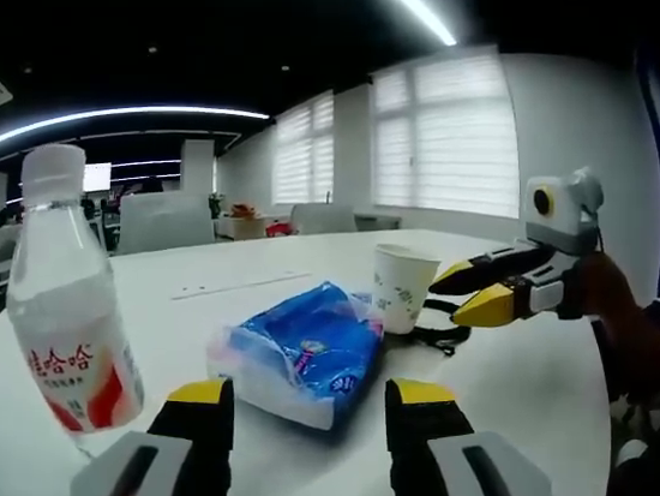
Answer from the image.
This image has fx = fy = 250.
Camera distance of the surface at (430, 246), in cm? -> around 96.5 centimeters
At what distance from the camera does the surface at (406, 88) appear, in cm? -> around 240.7 centimeters
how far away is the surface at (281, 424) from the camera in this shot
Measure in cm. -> around 14.7 centimeters
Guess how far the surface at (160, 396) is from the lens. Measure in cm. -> around 14.9 centimeters
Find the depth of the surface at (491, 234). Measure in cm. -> around 200.8 centimeters
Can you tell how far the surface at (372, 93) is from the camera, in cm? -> around 274.5 centimeters
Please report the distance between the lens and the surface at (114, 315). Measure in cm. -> around 7.1 centimeters
